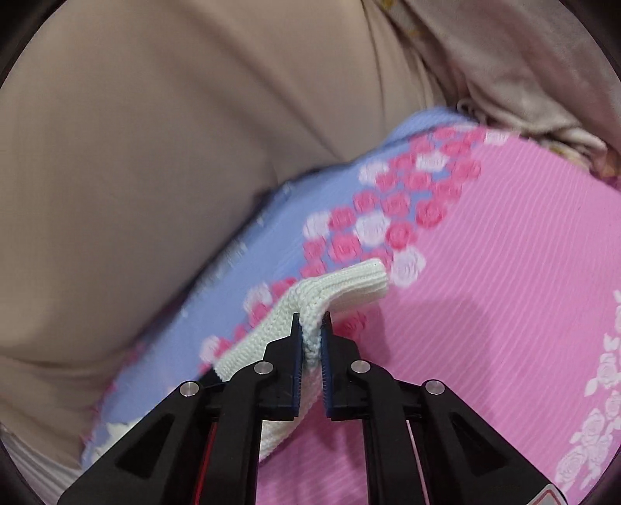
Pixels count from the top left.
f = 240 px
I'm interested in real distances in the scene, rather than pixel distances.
the spot at 284,413 to the spot at 158,286 dist:
34.7 cm.
the spot at 284,413 camera distance:
6.6 cm.
camera-to-spot at 469,165 distance:
19.7 cm.
camera depth of the spot at 337,97:
24.4 cm.
camera depth of the spot at 158,286:
32.3 cm.
the spot at 276,123 to the spot at 349,399 depth separation:
19.0 cm.
